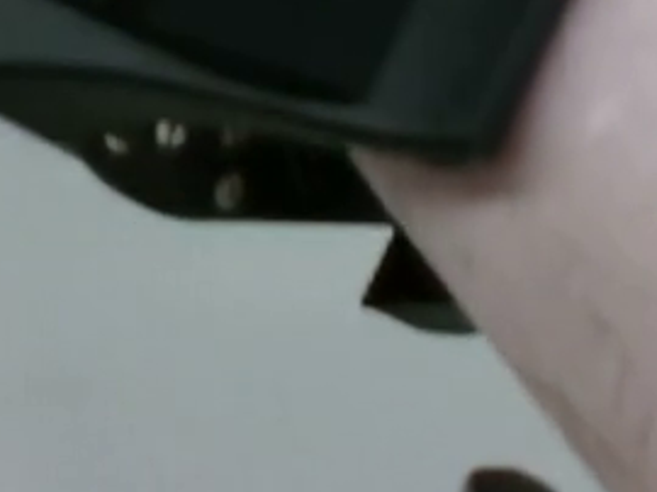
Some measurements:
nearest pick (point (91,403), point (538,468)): point (538,468)
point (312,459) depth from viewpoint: 77.3 cm
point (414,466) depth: 74.3 cm
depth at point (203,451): 80.7 cm
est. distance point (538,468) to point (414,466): 6.3 cm
